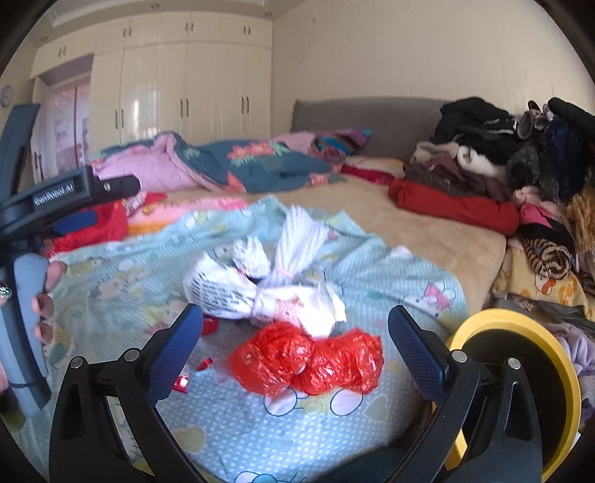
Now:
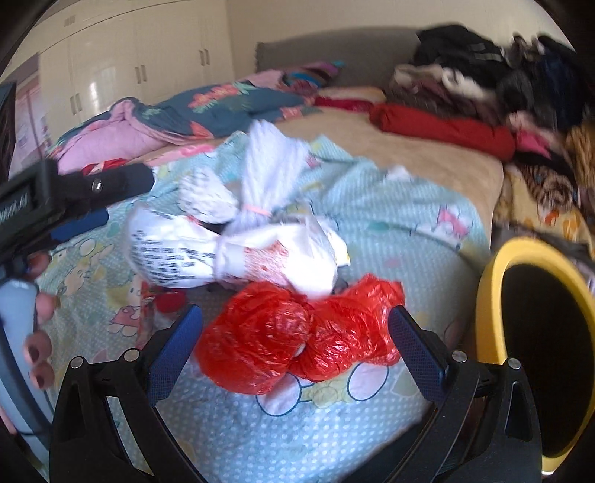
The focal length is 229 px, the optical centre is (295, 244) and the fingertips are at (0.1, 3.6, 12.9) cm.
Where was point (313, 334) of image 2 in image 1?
[312, 358]
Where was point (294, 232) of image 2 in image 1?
[309, 292]
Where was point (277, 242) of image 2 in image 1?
[297, 298]
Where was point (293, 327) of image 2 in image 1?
[300, 351]
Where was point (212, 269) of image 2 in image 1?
[250, 309]
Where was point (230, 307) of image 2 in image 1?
[261, 333]
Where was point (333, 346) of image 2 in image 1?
[324, 369]
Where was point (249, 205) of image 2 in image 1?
[279, 268]
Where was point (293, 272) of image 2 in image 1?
[305, 319]
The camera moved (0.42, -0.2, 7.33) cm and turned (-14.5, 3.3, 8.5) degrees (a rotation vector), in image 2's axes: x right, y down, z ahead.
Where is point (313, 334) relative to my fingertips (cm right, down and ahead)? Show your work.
Same point in image 1: (312, 358)
Lens distortion: too large to triangulate
Depth by eye ≈ 11.5 cm
Right of the camera ≈ 0.9 cm
Down from the camera ≈ 4.8 cm
From the fingertips = (right, down, depth) - fingertips = (0.9, 4.8, 11.5) - (0.1, 3.6, 12.9) = (0.8, 1.2, -1.4) cm
Between the fingers? yes
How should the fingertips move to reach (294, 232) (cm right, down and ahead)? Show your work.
Same point in image 1: (309, 292)
Lens distortion: small
Corrected for the turn = (309, 292) rotated by (14.5, -3.3, -8.5) degrees = (298, 232)
Shift in x = 298 - 294 = 4 px, too small to triangulate
Depth by eye ≈ 15.0 cm
Right of the camera = (x - centre x) × depth / focal length = (294 - 295) × 15.0 / 229 = -0.1 cm
Down from the camera = (y - centre y) × depth / focal length = (232 - 244) × 15.0 / 229 = -0.8 cm
From the fingertips = (right, down, depth) - fingertips = (-0.1, -0.8, 15.0) - (0.1, 3.6, 12.9) = (-0.2, -4.4, 2.1) cm
Between the fingers? no
